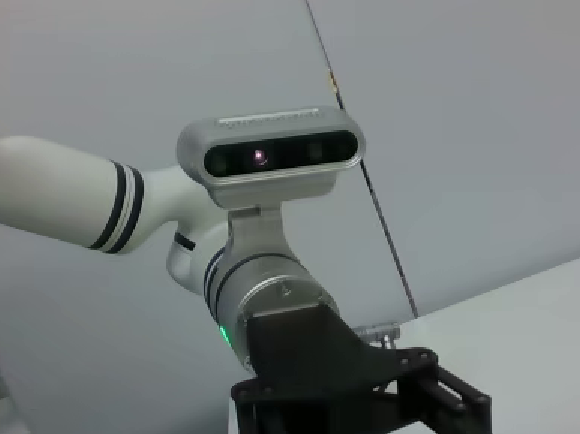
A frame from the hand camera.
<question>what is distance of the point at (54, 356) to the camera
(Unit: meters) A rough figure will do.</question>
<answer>0.86 meters</answer>
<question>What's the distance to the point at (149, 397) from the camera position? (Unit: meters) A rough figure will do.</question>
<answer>0.88 meters</answer>
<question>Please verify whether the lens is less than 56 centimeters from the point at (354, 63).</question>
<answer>nope</answer>
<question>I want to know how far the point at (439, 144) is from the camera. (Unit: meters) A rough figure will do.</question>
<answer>0.85 meters</answer>
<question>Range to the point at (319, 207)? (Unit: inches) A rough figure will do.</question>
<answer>34 inches</answer>
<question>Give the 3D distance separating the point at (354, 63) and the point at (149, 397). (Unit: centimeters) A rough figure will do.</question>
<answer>37 centimeters</answer>
